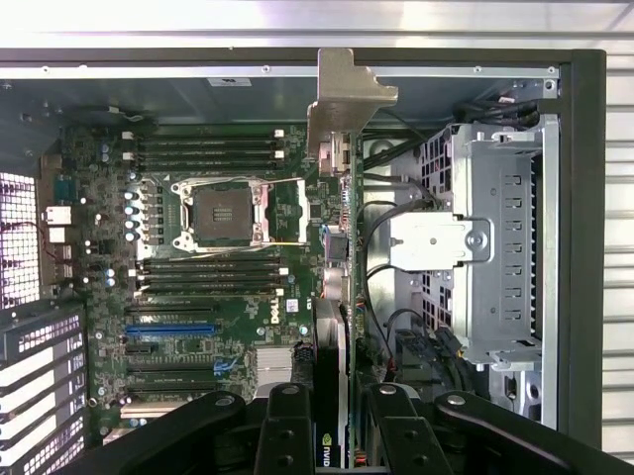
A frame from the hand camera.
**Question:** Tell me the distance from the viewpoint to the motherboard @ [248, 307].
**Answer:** About 39.9 centimeters.

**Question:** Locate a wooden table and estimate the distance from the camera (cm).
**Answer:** I can't see the wooden table here.

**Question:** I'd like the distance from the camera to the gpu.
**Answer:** About 13.3 centimeters.

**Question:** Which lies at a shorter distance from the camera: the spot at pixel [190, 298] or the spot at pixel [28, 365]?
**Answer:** The spot at pixel [28, 365].

